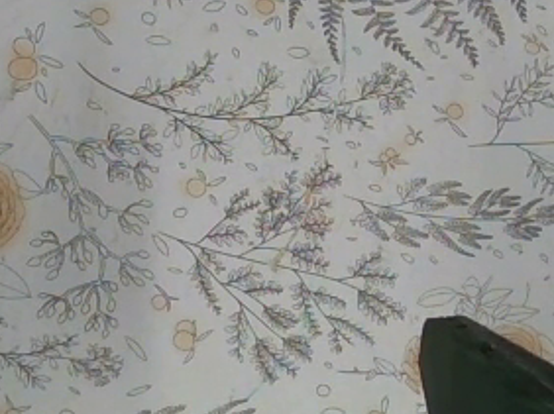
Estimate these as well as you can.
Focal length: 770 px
pixel x=270, y=318 depth (from camera) - 0.35 m
pixel x=26, y=246 camera distance - 0.33 m
Euclidean distance pixel x=270, y=318 to pixel x=26, y=246 - 0.11 m
viewer distance to pixel x=331, y=128 - 0.37 m
